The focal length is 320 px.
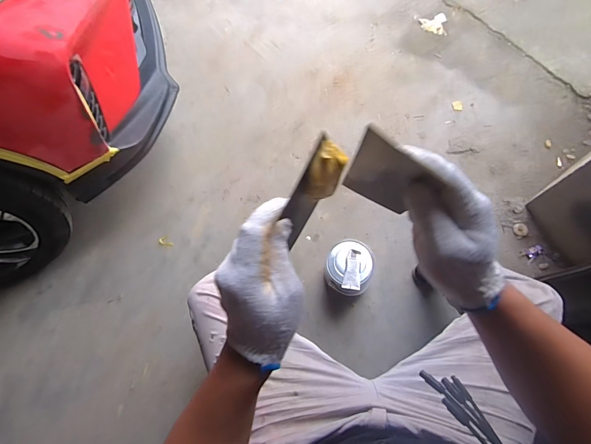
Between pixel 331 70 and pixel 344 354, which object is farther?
pixel 331 70

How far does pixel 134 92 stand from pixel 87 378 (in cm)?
96.2

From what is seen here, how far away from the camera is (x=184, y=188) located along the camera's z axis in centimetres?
128.4

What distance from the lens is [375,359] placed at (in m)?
1.02

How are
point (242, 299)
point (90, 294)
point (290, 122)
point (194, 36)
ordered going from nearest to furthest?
point (242, 299) < point (90, 294) < point (290, 122) < point (194, 36)

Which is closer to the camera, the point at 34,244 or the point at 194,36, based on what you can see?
the point at 34,244

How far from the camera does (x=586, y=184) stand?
37.73 inches

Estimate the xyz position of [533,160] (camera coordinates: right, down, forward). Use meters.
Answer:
(0.983, -0.251, 1.301)

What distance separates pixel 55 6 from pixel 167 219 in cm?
71.2

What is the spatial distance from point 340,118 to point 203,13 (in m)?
1.00

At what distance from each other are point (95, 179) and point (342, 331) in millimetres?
933

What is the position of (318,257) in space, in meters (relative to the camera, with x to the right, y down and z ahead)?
(0.085, 0.134, 1.193)

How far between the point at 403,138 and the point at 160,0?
1573mm

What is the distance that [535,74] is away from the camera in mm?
1456

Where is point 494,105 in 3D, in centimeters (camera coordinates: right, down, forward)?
(87.8, -51.1, 139.2)

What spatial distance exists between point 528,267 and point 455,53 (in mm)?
1055

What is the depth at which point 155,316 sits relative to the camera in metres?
1.16

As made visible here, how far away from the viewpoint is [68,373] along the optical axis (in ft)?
3.47

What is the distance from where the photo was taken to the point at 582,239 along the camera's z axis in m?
1.04

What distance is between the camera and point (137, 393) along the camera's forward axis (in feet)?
3.45

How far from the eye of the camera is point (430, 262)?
261 mm

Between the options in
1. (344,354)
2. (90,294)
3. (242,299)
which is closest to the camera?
(242,299)
